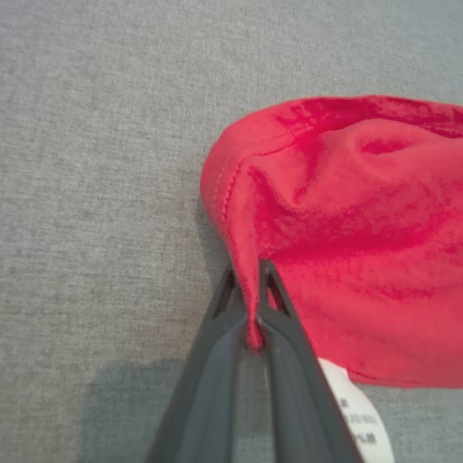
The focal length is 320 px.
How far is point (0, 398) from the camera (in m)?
0.087
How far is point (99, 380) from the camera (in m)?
0.095
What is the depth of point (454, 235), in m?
0.137
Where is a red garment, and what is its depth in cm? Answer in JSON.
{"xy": [462, 236], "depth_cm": 13.7}
